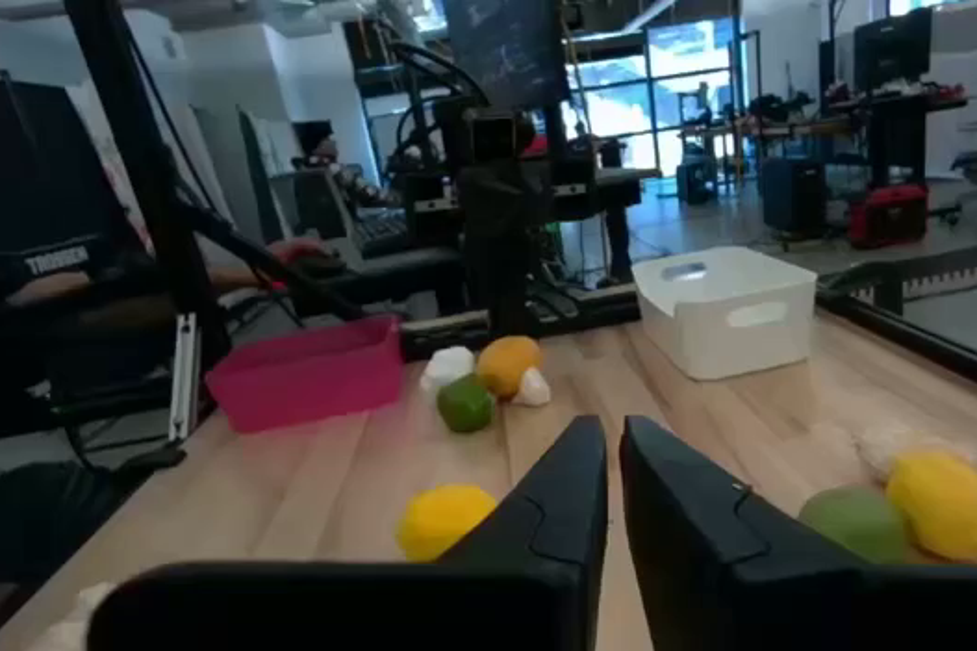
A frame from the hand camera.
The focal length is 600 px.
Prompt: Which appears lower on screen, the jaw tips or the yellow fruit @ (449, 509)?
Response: The yellow fruit @ (449, 509) is lower in the picture.

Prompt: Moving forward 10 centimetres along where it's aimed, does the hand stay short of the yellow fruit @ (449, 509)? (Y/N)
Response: Y

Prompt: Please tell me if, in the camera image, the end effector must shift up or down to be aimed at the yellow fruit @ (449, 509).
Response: Down in the wrist-cam view.

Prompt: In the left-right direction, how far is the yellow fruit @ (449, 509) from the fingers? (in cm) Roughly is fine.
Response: 8 centimetres to the left, more or less.

